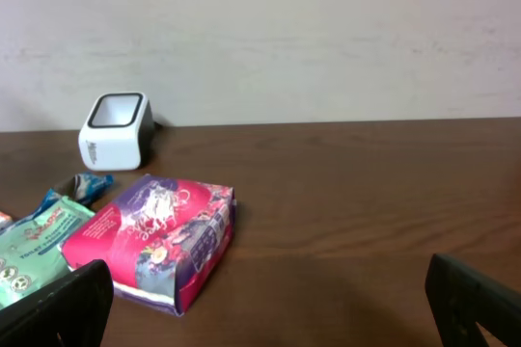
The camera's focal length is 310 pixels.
How far forward must the end effector still travel before its fingertips draw level with the teal packet located at (18, 263)?

Around 0.143 m

Left/right offset of the teal packet located at (18, 263) with respect to the end effector?

Left 0.219 m

